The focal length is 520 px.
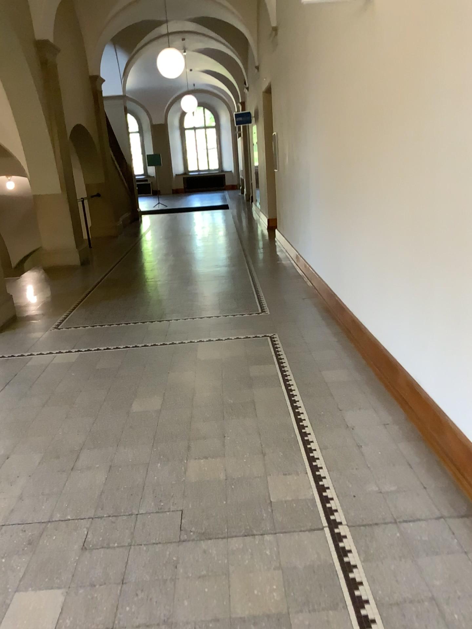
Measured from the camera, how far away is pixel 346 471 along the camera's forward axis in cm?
253

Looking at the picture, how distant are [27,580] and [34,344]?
2.98 meters

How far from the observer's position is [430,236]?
101 inches

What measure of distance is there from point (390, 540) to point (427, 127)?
6.03ft

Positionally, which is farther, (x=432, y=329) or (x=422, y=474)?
(x=432, y=329)

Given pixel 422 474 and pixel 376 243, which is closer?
pixel 422 474

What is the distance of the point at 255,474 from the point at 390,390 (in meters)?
1.12

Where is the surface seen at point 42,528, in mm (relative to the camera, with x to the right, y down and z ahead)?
(-841, 961, 2277)

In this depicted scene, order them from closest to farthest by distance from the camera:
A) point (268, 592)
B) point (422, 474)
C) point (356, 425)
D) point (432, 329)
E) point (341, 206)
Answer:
point (268, 592), point (422, 474), point (432, 329), point (356, 425), point (341, 206)

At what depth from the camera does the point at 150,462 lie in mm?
2727

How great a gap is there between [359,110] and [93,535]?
3.03 metres

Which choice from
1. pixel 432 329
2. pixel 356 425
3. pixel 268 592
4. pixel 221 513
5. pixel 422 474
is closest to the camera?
pixel 268 592

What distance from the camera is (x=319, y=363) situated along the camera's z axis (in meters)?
3.85

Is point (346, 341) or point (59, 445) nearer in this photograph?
point (59, 445)

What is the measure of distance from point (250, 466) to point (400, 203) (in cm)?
164

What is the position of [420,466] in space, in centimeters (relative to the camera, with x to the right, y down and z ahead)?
(90, 77, 253)

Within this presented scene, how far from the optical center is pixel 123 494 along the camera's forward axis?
2.48 metres

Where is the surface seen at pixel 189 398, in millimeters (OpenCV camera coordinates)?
(-299, 593, 3424)

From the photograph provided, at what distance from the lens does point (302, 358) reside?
396 cm

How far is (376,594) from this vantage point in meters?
1.81

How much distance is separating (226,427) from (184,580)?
1128 millimetres

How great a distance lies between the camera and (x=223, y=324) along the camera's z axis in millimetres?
4832

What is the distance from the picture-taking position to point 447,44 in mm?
2207
